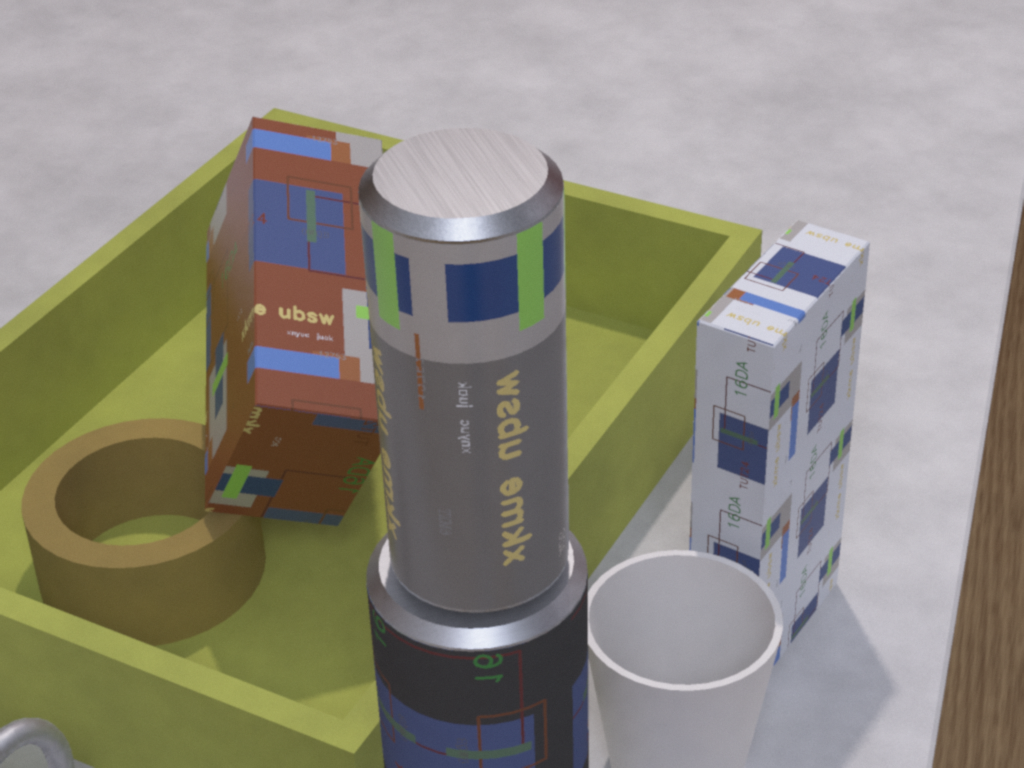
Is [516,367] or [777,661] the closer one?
[516,367]

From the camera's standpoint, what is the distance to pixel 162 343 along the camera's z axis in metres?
1.073

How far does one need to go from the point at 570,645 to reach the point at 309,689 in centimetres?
30.6

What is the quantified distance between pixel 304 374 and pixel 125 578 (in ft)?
0.411

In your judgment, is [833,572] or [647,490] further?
[647,490]

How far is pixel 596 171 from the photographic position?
3.980 ft

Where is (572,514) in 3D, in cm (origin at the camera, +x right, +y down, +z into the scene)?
(2.7, 5.8, 87.9)

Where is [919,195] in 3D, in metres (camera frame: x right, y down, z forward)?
(0.243, -0.112, 1.181)

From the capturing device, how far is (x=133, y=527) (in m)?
0.955

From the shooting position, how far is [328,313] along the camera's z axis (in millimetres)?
853

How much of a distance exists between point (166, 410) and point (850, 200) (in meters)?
0.427

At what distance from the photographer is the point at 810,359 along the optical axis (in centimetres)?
78.5

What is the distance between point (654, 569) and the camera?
0.812 m

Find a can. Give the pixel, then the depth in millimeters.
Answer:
(469, 364), 512 millimeters

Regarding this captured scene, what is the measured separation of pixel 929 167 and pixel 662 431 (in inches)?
13.48

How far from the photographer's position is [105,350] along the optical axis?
1.028 metres

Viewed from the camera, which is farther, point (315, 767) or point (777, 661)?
point (777, 661)

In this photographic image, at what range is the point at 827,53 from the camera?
4.352ft
